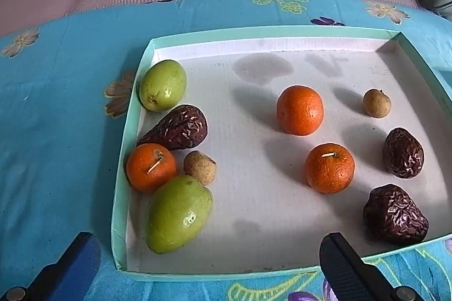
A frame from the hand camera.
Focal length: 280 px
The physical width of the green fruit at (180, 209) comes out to 0.04 meters.
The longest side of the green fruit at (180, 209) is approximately 0.05 meters.
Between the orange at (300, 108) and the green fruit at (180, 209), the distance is 0.11 meters.
